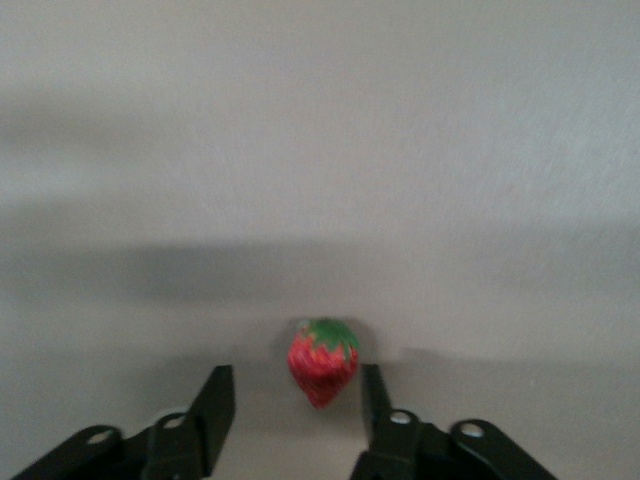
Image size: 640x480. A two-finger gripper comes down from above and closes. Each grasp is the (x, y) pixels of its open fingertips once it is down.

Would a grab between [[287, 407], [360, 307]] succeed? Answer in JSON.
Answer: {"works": true}

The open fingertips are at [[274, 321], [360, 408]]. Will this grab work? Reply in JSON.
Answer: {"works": true}

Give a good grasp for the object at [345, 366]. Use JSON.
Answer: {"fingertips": [[274, 330], [374, 386]]}

